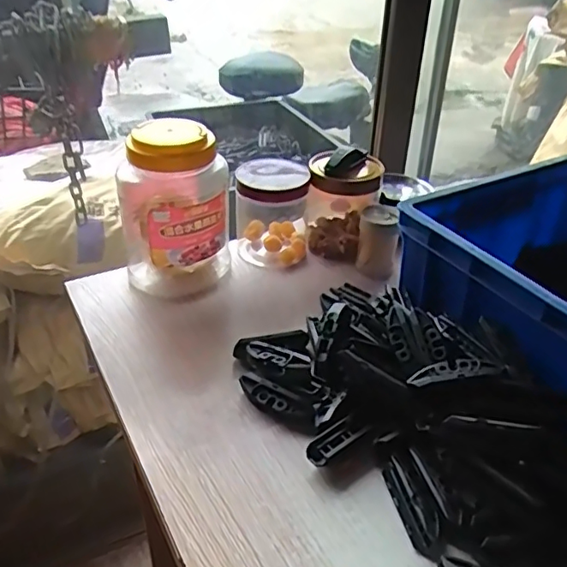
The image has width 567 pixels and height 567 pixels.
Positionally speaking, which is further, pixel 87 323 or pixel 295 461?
pixel 87 323

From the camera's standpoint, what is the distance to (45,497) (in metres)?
1.14

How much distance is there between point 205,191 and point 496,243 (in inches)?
12.32

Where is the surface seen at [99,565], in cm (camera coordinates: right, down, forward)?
(-36.6, 56.3, 112.7)

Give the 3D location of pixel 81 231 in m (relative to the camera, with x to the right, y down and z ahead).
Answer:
(-0.387, -0.099, 1.085)

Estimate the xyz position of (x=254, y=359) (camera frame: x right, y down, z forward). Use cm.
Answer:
(-2.5, 6.7, 50.1)

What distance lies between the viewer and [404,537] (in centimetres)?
38.7

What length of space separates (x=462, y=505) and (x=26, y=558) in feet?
3.30

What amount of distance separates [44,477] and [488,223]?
3.404ft

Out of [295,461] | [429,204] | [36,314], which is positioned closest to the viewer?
[295,461]

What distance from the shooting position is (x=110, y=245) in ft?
3.65

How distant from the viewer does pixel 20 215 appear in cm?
107.4

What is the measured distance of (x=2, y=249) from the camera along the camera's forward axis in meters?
1.01

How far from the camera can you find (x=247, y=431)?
465 mm

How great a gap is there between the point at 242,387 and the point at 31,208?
772mm

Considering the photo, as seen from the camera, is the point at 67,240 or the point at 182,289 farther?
the point at 67,240

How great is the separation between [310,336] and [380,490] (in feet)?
0.57

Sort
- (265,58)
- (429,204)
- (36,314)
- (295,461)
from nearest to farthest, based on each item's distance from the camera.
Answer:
(295,461) → (429,204) → (36,314) → (265,58)

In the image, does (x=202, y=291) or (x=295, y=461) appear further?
(x=202, y=291)

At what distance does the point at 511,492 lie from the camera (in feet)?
1.24

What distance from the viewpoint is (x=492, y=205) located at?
593mm

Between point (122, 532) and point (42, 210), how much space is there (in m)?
0.67

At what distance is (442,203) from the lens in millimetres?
556
